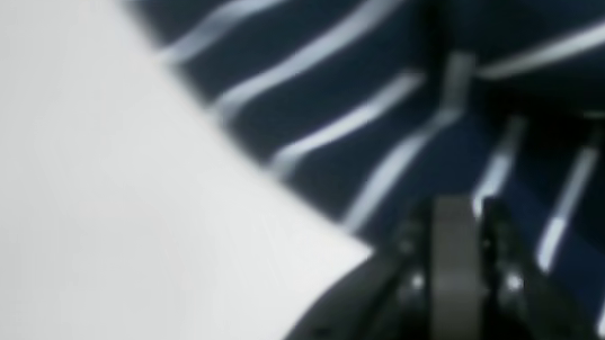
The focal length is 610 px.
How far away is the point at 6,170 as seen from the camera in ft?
0.623

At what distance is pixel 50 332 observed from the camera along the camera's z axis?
0.568 feet

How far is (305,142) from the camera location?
0.579 ft

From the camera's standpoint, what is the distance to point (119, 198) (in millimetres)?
181

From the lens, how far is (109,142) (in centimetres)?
18.7

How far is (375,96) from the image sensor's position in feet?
0.584

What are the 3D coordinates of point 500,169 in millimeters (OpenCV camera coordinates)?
(53, -1, 161)

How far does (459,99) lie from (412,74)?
0.051 feet

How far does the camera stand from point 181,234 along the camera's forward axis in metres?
0.174

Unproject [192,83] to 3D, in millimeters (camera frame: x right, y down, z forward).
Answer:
(-29, -23, 188)

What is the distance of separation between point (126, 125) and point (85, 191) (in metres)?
0.021

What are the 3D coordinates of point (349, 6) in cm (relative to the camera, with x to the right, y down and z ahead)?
(1.5, -4.6, 18.6)

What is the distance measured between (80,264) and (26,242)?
16mm

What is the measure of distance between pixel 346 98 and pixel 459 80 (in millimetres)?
32

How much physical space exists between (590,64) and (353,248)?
0.076m

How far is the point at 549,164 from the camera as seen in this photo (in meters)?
0.158

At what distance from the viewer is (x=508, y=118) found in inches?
6.50

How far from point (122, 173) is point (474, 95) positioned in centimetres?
9.8
